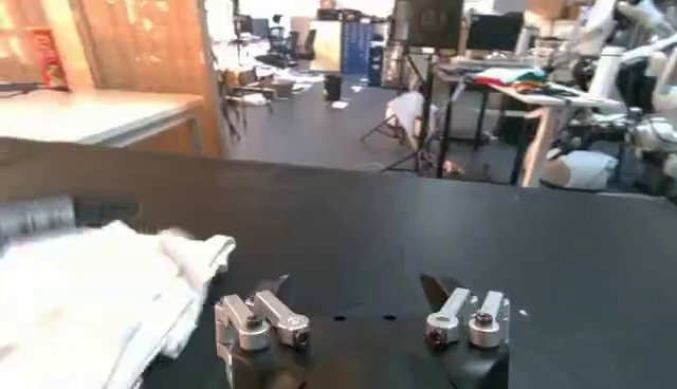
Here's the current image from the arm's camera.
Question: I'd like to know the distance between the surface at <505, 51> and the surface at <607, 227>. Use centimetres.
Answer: About 375.1 cm.

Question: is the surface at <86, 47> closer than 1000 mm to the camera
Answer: No.

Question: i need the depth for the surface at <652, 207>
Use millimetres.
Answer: About 542 mm.

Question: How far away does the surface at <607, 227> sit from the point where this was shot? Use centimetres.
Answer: About 48.5 cm.

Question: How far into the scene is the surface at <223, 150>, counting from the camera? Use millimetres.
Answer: About 1229 mm.

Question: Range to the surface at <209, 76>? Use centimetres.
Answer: About 118.9 cm.

